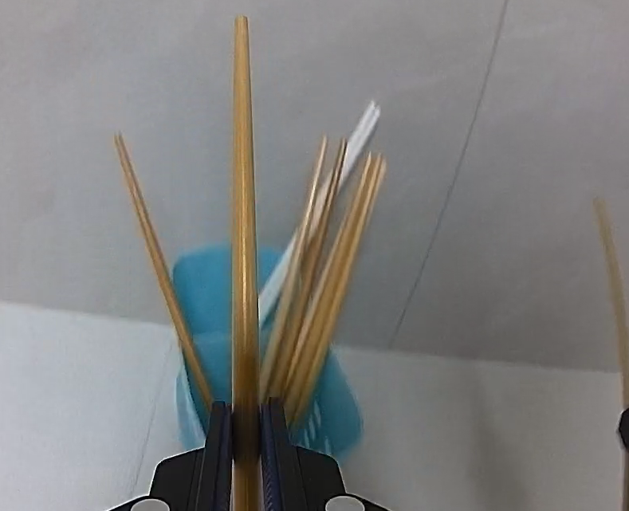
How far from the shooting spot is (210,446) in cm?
9.5

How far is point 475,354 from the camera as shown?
453mm

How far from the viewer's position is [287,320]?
273 millimetres

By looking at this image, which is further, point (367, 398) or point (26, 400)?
point (367, 398)

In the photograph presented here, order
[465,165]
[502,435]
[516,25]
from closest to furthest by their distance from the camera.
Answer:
[516,25], [465,165], [502,435]

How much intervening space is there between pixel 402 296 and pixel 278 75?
209mm

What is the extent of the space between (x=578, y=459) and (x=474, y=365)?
143 mm

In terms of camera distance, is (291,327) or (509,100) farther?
(509,100)

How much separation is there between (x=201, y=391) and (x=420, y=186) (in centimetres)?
20.6

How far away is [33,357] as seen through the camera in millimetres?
369

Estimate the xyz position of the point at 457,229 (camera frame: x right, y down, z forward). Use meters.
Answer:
(0.110, -0.021, 0.365)

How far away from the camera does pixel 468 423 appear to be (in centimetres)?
40.2

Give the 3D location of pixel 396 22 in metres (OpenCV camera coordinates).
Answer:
(0.053, -0.141, 0.272)

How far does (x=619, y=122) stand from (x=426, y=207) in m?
0.169

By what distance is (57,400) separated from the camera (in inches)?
13.53

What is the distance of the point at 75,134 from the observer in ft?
1.009

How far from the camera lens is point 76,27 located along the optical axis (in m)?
0.261

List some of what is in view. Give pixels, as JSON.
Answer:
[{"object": "blue utensil holder", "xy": [204, 329]}]
